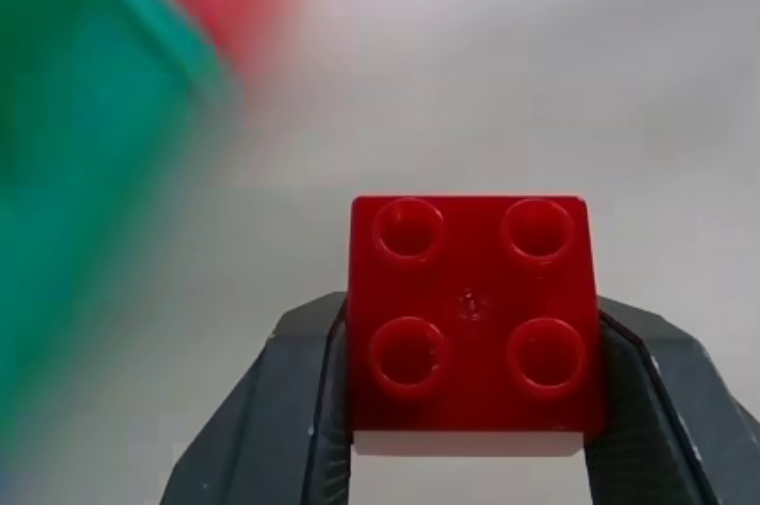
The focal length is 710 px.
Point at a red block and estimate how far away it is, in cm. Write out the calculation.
Pixel: (472, 290)
Endpoints: (346, 317), (597, 317)
Apparent size = 597 - 346 = 251 px
Physical size ≈ 3.2 cm
Depth = focal length × physical size / apparent size = 710 × 3.2 / 251 = 9.1 cm
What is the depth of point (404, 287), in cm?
9.2
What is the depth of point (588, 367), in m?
0.086
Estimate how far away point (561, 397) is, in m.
0.083
